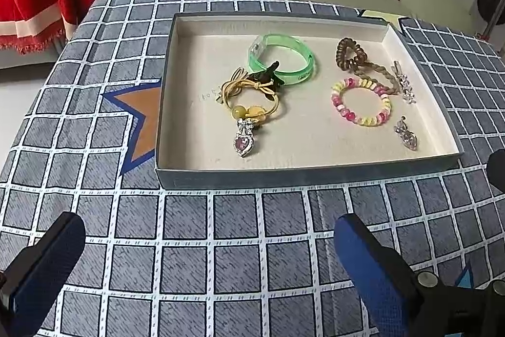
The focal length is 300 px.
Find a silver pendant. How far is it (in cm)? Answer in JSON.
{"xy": [245, 139], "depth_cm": 25.9}
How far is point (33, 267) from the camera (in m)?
0.069
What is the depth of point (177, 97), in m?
0.299
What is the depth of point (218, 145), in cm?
26.6
